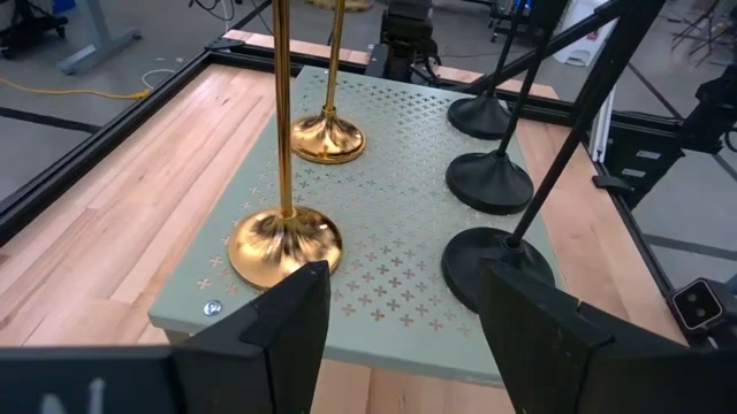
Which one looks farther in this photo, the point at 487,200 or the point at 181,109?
the point at 181,109

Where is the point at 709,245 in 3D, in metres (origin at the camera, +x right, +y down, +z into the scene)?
(1.650, 0.172, 1.800)

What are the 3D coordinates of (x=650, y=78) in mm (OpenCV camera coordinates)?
(2420, -1146, 3208)

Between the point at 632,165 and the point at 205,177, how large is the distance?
783mm

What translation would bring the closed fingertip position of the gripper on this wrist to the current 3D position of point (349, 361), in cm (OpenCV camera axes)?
(-2.2, 6.1, 8.7)

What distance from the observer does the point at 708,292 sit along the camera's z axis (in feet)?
1.253

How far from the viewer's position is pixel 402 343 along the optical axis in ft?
0.652

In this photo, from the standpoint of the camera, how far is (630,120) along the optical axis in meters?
0.729

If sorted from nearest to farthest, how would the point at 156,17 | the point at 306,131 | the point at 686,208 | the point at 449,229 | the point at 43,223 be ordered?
the point at 449,229
the point at 306,131
the point at 43,223
the point at 686,208
the point at 156,17

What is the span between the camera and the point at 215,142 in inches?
21.47

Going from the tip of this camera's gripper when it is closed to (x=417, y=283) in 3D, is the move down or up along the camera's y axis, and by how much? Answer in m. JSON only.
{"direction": "down", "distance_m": 0.026}

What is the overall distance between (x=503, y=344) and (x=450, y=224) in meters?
0.184

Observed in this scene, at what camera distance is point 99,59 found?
2.325 m

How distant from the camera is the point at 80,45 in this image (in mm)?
2419

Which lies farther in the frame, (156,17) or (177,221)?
(156,17)

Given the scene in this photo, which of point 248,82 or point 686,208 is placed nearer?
point 248,82

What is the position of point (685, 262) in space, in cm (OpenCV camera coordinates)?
(143.8, 24.0, 169.0)

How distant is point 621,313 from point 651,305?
0.152 feet

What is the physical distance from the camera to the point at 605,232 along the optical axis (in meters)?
0.511

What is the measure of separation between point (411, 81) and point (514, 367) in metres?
0.705

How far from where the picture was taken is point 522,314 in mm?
79

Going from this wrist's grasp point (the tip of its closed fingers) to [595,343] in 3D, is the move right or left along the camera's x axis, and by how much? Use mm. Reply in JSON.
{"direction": "right", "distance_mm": 26}

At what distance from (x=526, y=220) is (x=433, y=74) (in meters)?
0.596

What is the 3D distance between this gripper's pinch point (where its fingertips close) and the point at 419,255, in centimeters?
13.6

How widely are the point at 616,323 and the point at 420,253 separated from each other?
0.591 feet

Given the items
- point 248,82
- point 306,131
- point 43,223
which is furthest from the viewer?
point 248,82

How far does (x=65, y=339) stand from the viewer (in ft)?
1.051
